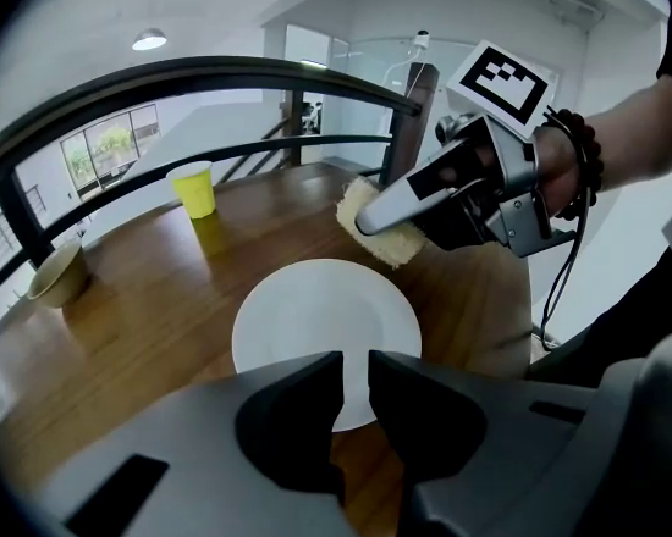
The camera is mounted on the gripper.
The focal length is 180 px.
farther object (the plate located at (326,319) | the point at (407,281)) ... The point at (407,281).
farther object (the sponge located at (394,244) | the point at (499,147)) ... The sponge located at (394,244).
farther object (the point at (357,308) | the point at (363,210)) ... The point at (357,308).
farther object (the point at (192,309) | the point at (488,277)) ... The point at (488,277).
